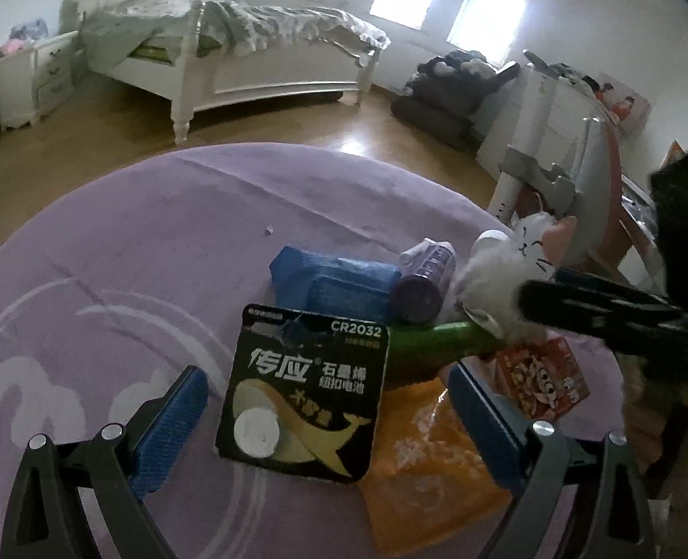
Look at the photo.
(1) Can you tell how far the round purple-covered table seen at 137,249 is from the camera?
1: 13.8 cm
2: 8.2 cm
3: 4.8 cm
4: 2.9 cm
Solution: 1
(2) Can you tell how far the white desk seen at 556,117 is from the camera?
1: 419.3 cm
2: 100.6 cm
3: 161.9 cm
4: 260.5 cm
Solution: 3
(3) Can you tell how far the white bed seen at 261,67 is from the camera?
1: 346.4 cm
2: 130.2 cm
3: 212.3 cm
Solution: 2
(4) Can you tell how far the orange packet seen at 428,462 is from the camera?
1: 5.7 cm
2: 10.0 cm
3: 3.2 cm
Solution: 2
(5) Can you tell how far the purple roll seen at 426,279 is from the camera?
1: 19.0 cm
2: 26.9 cm
3: 37.9 cm
4: 13.5 cm
Solution: 4
(6) Can you tell how far the black button-battery card seen at 303,392 is from the camera?
1: 16.0 cm
2: 6.8 cm
3: 10.4 cm
Solution: 3
(7) Range to the red snack box seen at 542,378?
1: 6.8 cm
2: 54.9 cm
3: 13.6 cm
4: 27.3 cm
Solution: 3
